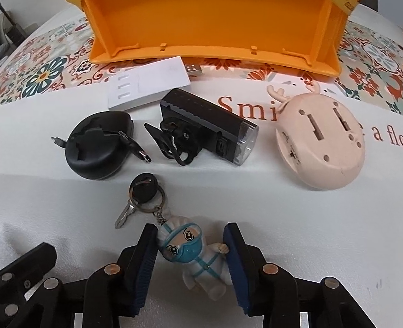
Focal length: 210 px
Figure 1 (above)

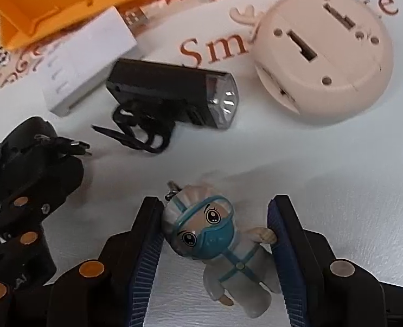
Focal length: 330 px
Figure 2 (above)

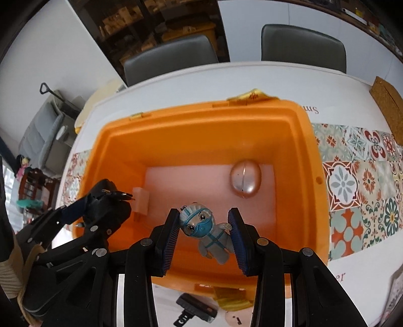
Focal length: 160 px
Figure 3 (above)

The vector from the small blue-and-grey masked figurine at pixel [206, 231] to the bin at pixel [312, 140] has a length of 0.128m.
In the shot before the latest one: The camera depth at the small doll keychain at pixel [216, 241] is 0.105m.
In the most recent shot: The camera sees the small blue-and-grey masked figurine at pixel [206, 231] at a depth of 0.102m.
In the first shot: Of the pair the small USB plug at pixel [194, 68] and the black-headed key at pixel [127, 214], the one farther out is the small USB plug.
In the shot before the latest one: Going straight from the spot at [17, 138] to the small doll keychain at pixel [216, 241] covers 0.133m.
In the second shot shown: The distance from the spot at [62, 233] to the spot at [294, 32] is 0.176m.
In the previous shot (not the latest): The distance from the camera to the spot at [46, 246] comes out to 0.118m.
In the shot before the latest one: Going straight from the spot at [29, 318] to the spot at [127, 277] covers 0.028m.
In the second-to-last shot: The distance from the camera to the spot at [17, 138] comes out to 0.170m.
